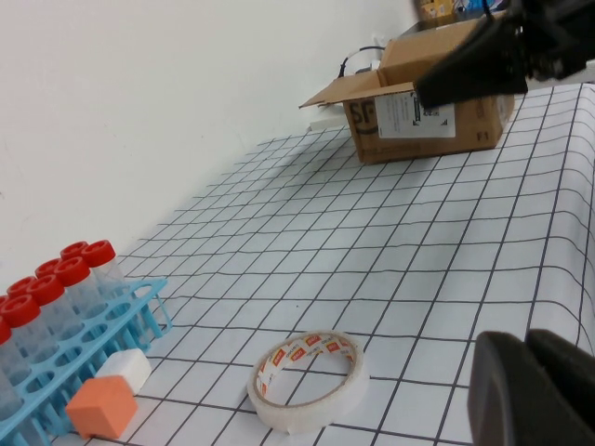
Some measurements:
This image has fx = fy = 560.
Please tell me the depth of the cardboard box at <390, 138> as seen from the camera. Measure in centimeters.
approximately 80.9 cm
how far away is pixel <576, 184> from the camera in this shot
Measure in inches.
approximately 24.1 in
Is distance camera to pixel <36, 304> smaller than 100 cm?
yes
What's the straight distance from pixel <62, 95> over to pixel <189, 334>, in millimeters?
approximately 429 mm
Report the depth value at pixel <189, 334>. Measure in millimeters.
approximately 565 mm
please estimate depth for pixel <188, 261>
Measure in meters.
approximately 0.744 m
